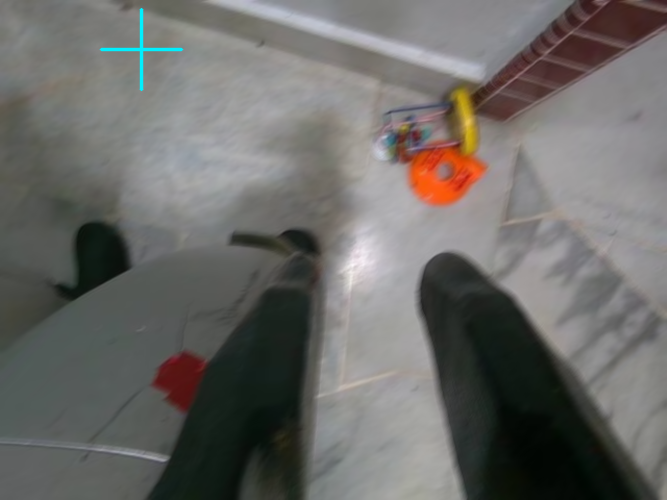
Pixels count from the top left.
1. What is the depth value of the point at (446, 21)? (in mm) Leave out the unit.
425
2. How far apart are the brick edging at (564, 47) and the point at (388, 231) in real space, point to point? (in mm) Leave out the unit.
322
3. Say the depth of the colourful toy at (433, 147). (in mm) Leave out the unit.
589
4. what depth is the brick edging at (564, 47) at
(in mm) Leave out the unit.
363
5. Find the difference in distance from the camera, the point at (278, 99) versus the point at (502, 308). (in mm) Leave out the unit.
536
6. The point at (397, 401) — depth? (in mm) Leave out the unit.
643
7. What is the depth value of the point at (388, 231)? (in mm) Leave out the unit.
621
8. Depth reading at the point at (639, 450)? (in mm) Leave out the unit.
662
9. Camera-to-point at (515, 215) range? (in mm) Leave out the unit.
619
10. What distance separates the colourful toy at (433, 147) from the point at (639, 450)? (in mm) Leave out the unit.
580
